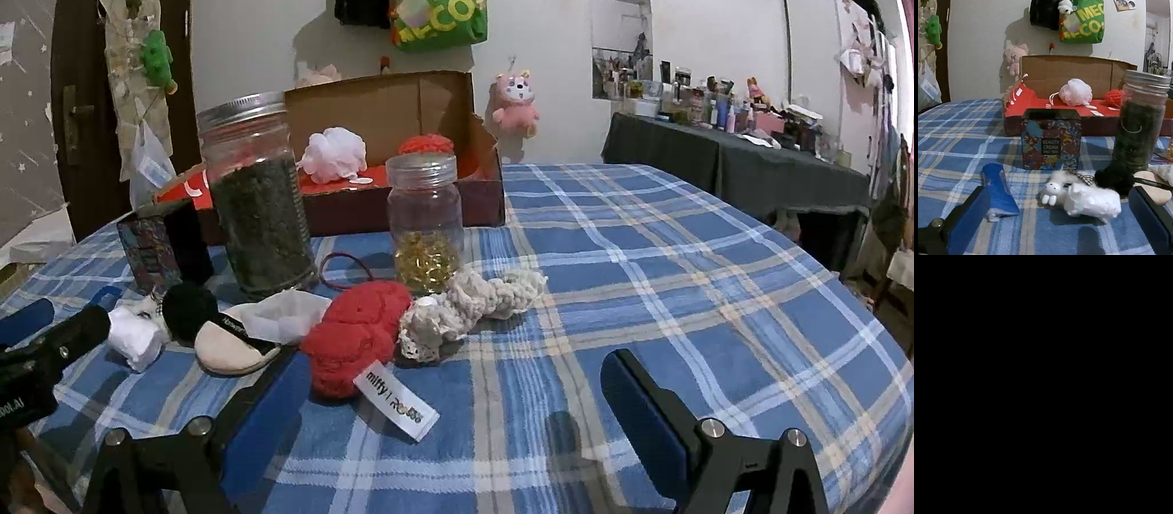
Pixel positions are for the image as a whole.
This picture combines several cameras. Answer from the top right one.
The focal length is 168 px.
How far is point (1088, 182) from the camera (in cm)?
16.6
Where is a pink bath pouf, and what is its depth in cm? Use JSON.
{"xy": [1075, 91], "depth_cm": 42.1}
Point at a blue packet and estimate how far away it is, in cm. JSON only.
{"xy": [999, 190], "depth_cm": 14.4}
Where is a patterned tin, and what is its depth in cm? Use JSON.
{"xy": [1051, 140], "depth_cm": 18.7}
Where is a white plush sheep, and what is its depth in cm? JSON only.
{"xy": [1086, 196], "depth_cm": 12.6}
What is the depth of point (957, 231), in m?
0.061
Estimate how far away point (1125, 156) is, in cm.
19.7
